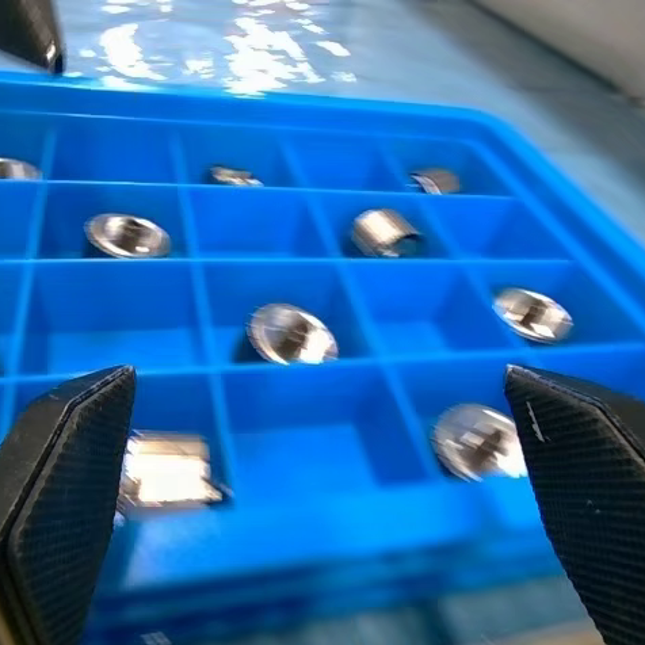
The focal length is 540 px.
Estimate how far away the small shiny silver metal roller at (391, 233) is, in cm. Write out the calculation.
True span ~ 2.9 cm
Edge pixels: (351, 233), (419, 233)
Span in the image = 419 - 351 = 68 px
Depth = focal length * true span / span in the image = 540 * 2.9 / 68 = 23.0 cm
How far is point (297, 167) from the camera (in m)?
0.253
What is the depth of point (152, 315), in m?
0.199
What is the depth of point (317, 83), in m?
0.445
